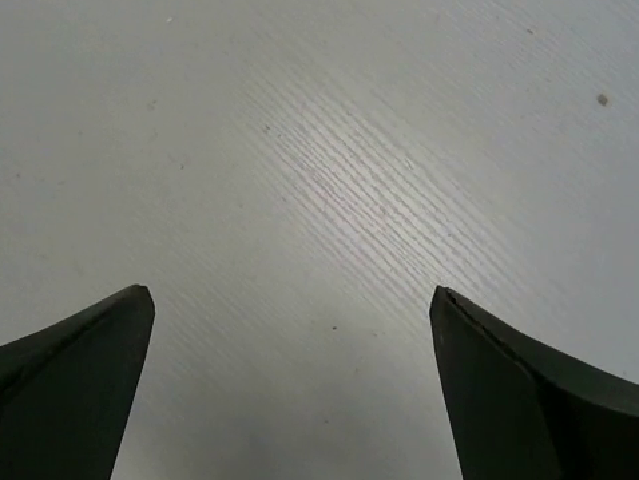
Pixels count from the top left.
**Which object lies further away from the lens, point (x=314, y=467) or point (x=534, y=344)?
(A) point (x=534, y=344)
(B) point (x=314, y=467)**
(B) point (x=314, y=467)

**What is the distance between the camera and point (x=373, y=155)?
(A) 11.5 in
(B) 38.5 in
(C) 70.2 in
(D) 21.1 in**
(A) 11.5 in

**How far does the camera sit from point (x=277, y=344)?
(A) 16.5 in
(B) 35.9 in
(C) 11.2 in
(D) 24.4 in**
(C) 11.2 in

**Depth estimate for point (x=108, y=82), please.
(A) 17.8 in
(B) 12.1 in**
(B) 12.1 in

